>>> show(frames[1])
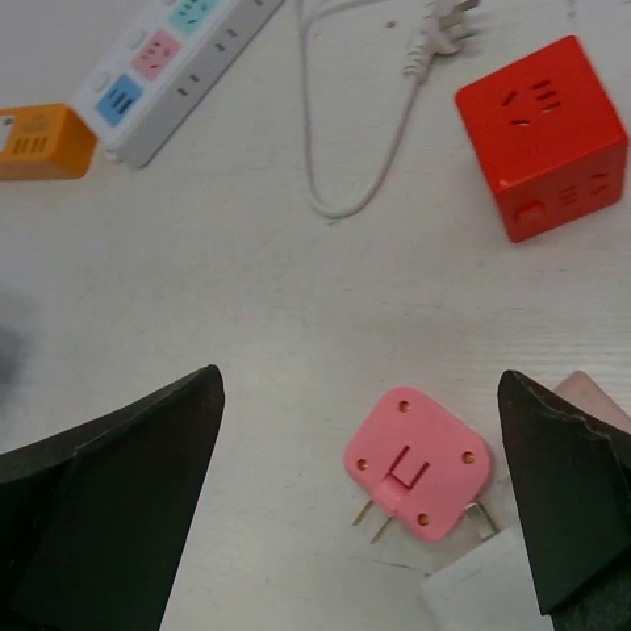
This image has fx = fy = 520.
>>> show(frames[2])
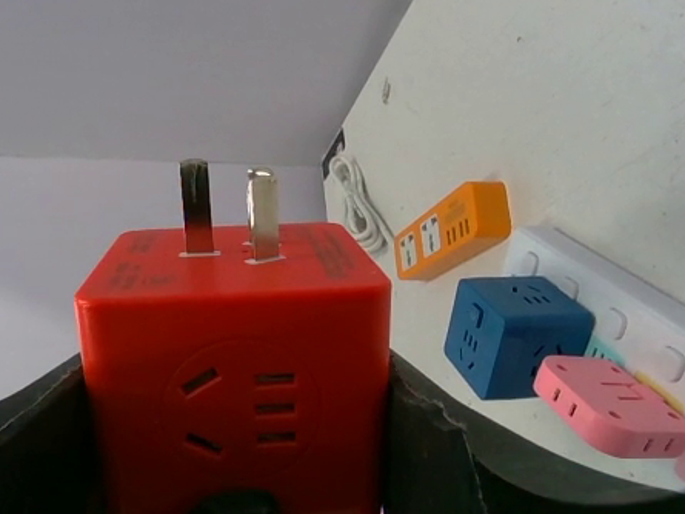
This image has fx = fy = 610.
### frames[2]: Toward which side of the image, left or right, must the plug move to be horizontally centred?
right

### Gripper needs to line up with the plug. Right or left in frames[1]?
right

